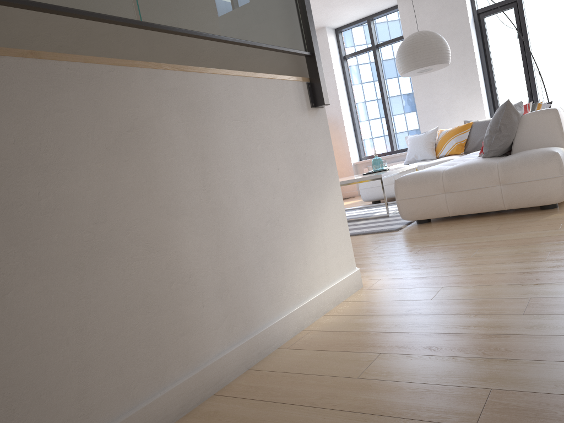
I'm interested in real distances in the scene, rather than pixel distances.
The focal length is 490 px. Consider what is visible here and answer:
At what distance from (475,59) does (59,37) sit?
654 centimetres

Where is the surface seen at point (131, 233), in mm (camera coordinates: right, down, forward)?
(-423, 61, 1375)

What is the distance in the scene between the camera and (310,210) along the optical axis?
2170mm

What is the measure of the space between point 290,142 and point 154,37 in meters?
0.81

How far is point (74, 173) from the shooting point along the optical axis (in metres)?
1.26

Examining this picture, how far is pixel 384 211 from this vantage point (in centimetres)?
537

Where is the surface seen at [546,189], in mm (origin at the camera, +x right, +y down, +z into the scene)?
(1868, -154, 3454)

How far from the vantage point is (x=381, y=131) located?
28.6 feet

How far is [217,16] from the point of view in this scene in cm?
175

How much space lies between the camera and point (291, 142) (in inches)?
83.0

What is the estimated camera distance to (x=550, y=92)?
23.6ft

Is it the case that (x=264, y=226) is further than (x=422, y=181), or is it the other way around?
(x=422, y=181)

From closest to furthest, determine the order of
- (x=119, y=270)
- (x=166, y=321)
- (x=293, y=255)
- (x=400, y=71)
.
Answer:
1. (x=119, y=270)
2. (x=166, y=321)
3. (x=293, y=255)
4. (x=400, y=71)

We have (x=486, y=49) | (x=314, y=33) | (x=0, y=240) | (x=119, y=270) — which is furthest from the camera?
(x=486, y=49)

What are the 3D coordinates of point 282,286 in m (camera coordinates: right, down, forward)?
(0.00, 0.29, 1.93)

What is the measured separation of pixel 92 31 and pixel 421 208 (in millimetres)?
2784

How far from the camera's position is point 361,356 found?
160 cm

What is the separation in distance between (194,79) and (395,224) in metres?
2.93

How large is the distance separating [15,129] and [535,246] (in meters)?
2.44

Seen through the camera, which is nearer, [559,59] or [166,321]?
[166,321]

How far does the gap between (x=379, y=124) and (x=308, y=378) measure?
7673 millimetres

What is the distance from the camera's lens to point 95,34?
7.19 ft

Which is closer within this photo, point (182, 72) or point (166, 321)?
point (166, 321)
